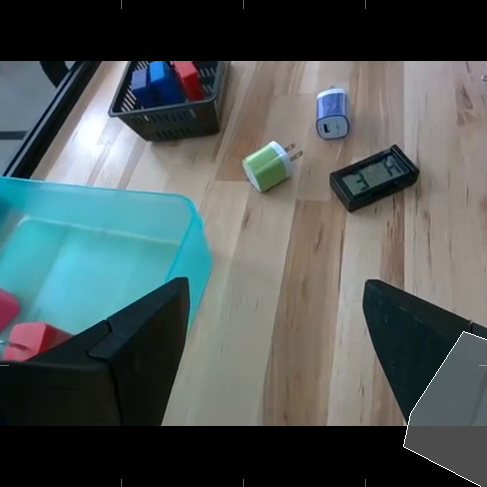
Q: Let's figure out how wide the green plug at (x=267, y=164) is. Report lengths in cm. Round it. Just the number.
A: 4
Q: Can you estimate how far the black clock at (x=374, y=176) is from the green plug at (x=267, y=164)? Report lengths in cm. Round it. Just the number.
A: 9
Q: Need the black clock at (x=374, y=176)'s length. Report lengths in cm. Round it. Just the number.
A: 7
